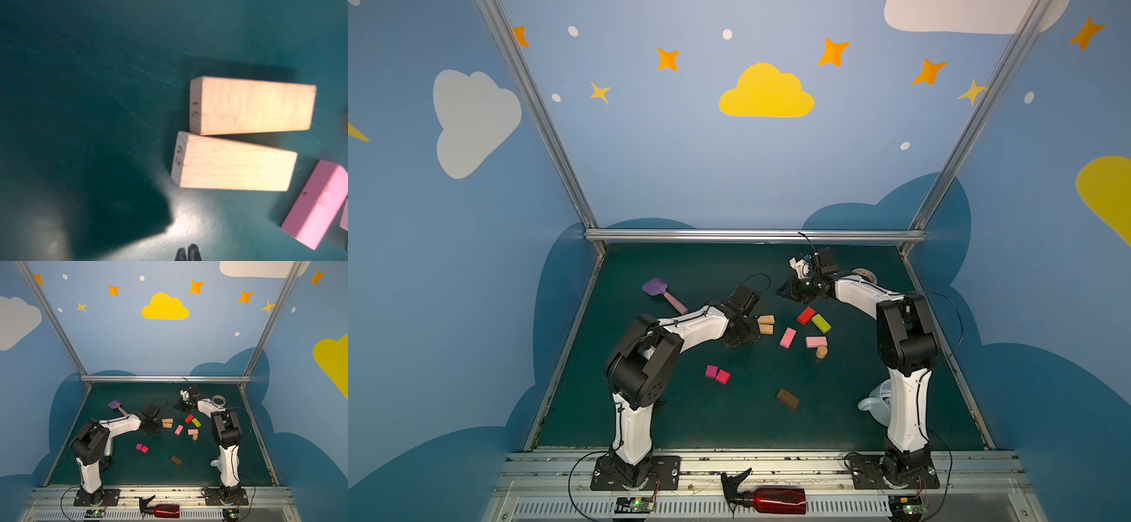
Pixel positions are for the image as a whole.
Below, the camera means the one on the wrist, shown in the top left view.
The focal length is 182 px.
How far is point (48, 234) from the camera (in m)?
0.085
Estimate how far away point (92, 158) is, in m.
0.085
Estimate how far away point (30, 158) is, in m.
0.076
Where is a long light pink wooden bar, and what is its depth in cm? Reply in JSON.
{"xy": [316, 204], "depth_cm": 13.4}
